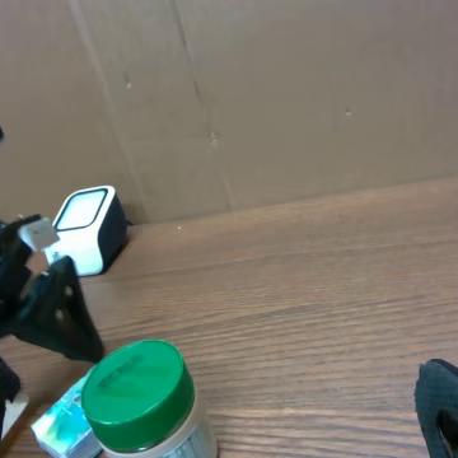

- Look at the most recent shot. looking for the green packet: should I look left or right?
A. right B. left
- B. left
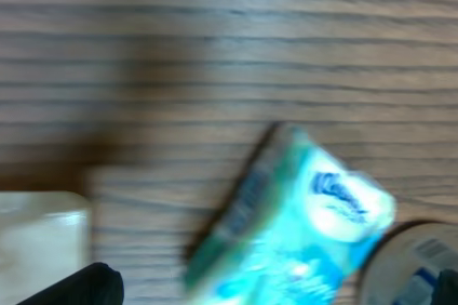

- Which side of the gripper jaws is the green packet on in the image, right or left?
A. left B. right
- B. right
